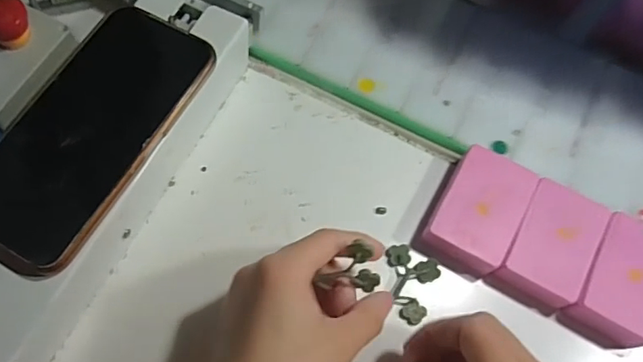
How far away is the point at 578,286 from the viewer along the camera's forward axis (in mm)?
305

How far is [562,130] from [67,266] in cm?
32.2

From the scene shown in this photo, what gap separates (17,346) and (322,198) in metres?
0.194

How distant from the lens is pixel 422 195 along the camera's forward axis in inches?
13.28

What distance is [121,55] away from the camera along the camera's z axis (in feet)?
0.942

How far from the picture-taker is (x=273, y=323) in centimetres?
21.8

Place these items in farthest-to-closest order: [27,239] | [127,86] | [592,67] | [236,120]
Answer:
[592,67], [236,120], [127,86], [27,239]

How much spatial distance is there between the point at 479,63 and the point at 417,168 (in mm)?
95

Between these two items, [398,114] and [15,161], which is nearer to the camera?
[15,161]

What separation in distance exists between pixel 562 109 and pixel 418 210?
126mm

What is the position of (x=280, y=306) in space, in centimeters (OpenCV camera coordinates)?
(-1.9, 5.7, 22.2)

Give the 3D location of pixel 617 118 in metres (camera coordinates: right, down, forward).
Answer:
(0.194, -0.040, 0.375)

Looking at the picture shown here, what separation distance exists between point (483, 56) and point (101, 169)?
27.6cm

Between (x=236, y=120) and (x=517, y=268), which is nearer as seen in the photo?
(x=517, y=268)

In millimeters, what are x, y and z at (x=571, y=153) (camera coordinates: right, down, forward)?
(159, -16, 358)

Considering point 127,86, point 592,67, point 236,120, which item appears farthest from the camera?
point 592,67

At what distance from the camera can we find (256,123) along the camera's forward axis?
1.129ft

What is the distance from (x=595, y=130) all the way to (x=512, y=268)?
0.125 m

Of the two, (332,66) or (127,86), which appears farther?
(332,66)

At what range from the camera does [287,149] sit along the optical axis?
33.8cm

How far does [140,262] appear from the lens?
0.950 ft

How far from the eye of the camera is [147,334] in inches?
10.79

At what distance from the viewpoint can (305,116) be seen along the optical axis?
35.0 cm
